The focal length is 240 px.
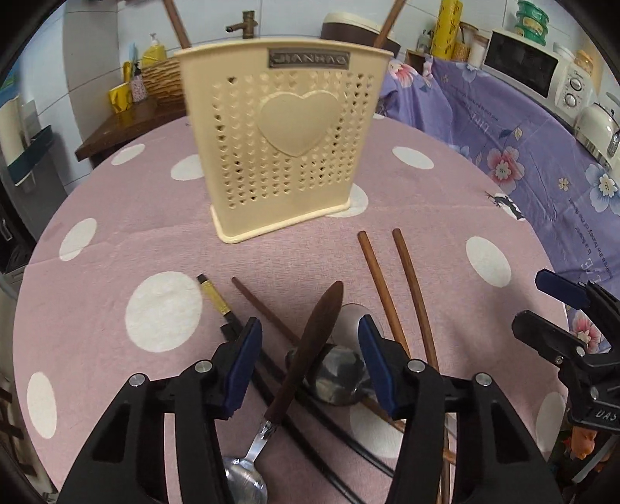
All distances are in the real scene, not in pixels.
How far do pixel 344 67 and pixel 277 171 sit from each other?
0.293ft

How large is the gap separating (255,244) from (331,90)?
13.4 cm

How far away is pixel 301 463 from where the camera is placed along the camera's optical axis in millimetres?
102

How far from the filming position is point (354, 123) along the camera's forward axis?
0.15 meters

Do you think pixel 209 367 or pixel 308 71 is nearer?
pixel 209 367

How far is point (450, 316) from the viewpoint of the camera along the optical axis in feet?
0.55

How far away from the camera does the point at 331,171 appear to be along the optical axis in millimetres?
188

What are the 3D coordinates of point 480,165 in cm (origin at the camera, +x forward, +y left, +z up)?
(60.6, -57.5, 32.0)

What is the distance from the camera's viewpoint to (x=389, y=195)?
0.836ft

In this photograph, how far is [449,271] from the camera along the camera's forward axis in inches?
7.72

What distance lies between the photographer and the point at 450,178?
0.30 m

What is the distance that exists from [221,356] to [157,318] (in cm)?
10.2

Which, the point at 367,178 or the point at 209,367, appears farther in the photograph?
the point at 367,178

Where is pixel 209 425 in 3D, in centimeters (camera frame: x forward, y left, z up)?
(5.2, 2.9, -4.8)

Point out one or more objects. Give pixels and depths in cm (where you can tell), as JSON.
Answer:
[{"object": "cream perforated utensil holder", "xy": [287, 136], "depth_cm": 14.0}, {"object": "metal spoon", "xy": [337, 372], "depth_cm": 12.2}, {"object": "microwave", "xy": [531, 66]}, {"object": "pink dotted table", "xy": [116, 217], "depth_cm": 20.6}, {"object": "wooden-handled spoon", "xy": [318, 322], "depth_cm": 13.0}]

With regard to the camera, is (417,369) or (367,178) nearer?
(417,369)

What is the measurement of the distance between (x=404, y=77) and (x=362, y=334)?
709 mm

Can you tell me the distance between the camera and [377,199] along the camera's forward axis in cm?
24.8
